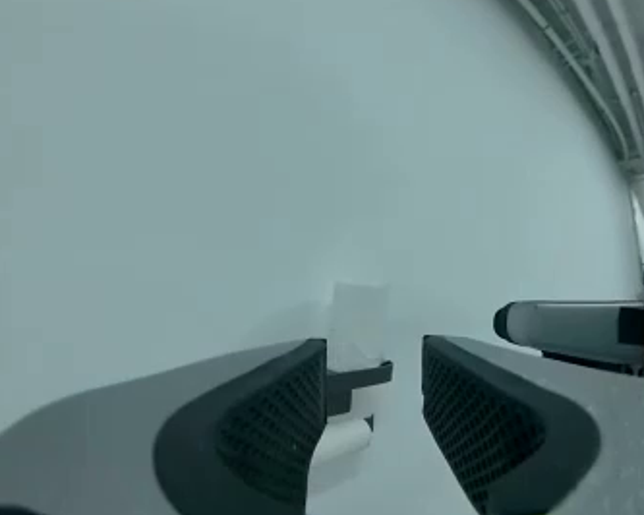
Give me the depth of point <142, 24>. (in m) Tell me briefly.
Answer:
The distance between the lens and point <142, 24> is 0.290m.
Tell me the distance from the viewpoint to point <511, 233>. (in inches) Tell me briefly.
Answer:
The z-distance from the camera to point <511, 233> is 27.1in.
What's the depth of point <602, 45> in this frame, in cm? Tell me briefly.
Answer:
Measured from the camera, point <602, 45> is 89.0cm away.
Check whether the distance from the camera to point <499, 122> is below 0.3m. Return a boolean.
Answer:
false
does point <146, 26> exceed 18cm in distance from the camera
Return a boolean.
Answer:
true
